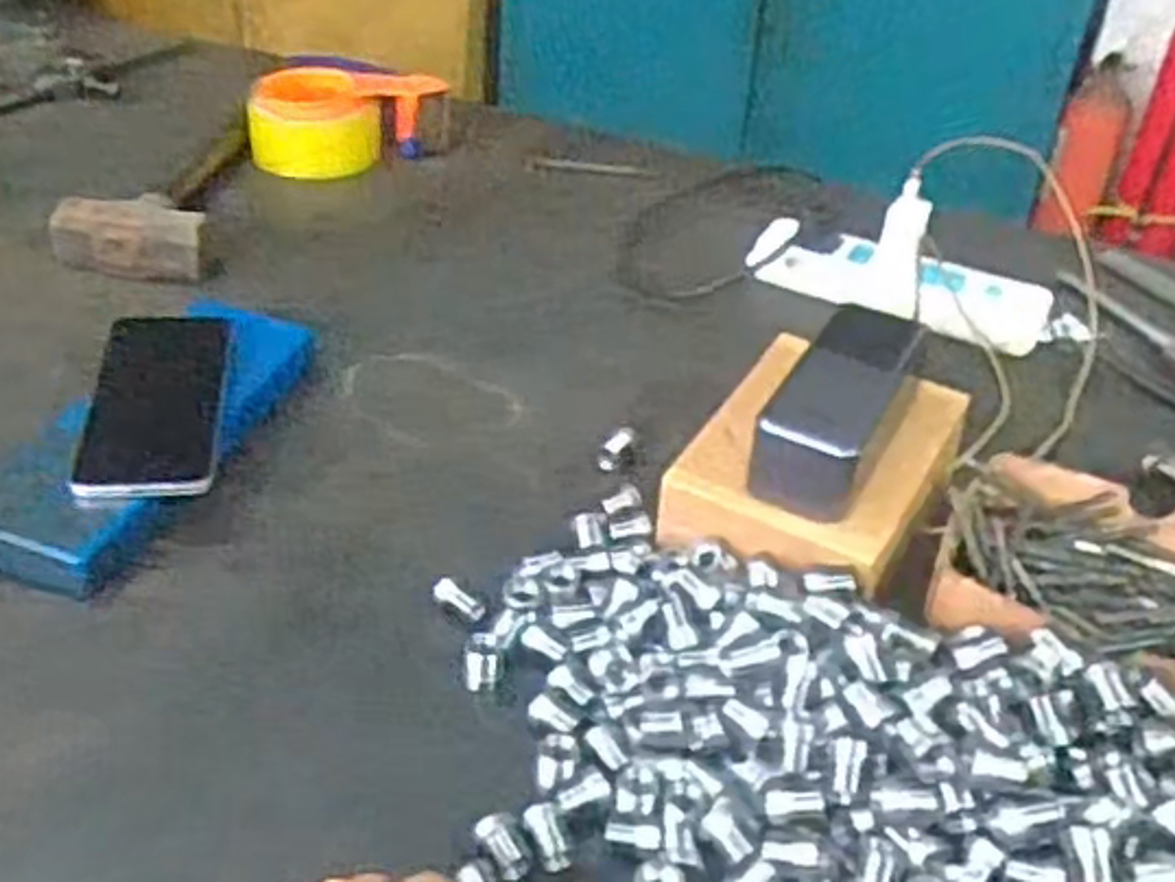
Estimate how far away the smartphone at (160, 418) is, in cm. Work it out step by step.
Edge pixels: (149, 316), (149, 499)
Physical size across the line of sight: about 10.8 cm
Apparent size = 499 - 316 = 183 px
Focal length: about 1250 px
Depth = focal length * physical size / apparent size = 1250 * 10.8 / 183 = 73.8 cm
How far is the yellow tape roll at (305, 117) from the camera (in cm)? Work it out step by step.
Edge pixels: (246, 124), (382, 124)
Physical size across the line of sight: about 11.7 cm
Apparent size = 382 - 246 = 136 px
Depth = focal length * physical size / apparent size = 1250 * 11.7 / 136 = 107.5 cm
